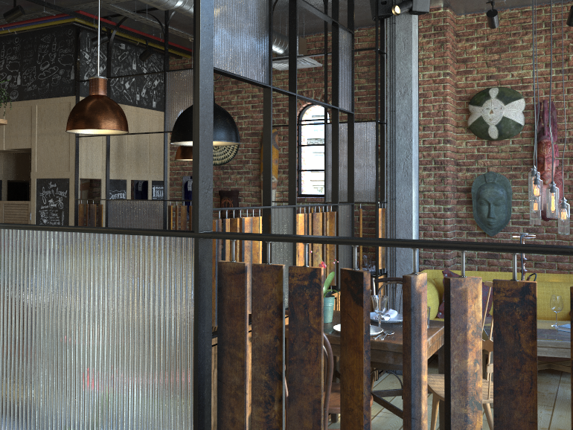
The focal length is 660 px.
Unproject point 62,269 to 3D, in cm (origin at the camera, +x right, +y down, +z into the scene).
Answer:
(-48, 12, 139)

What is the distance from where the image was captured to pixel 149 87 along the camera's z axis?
312 inches

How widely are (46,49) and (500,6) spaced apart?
4715 mm

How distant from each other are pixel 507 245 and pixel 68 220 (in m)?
6.35

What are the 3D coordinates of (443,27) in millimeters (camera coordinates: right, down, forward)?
(1523, -1832, 6541)

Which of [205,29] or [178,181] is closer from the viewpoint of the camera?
[205,29]

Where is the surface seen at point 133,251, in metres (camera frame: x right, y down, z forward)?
(-0.31, 0.08, 1.31)

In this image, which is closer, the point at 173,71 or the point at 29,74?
the point at 173,71

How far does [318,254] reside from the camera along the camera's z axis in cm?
430

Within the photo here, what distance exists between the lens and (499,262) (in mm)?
6767

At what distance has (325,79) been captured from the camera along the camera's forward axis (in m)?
5.55

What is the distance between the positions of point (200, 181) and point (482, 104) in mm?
5888

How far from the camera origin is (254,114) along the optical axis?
783cm

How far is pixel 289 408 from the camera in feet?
3.86

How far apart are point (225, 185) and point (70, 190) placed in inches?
78.4

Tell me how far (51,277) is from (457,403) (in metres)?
0.86

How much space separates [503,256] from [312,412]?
19.5 feet

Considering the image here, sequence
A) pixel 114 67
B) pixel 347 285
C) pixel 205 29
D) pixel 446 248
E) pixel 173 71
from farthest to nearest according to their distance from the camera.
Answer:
pixel 114 67 > pixel 173 71 > pixel 205 29 > pixel 347 285 > pixel 446 248

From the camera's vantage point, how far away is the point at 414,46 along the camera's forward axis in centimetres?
556

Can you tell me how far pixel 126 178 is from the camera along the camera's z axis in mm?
7520

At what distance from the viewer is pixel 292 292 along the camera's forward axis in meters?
1.17

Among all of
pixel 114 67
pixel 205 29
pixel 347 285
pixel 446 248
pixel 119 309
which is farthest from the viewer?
pixel 114 67

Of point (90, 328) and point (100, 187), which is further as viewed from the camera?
point (100, 187)
